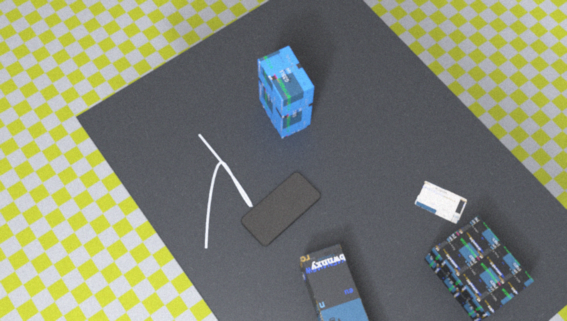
> For this image, is the camera closer to the box at (285, 91) or not, when compared with point (24, 3)? Return a boolean.
True
> For this image, is the camera closer to point (434, 7) or not, when compared with the phone at (280, 208)? Return a boolean.
False
> For this image, is the camera closer to the card at (440, 202) or not, when compared with point (159, 46)? Return a boolean.
True
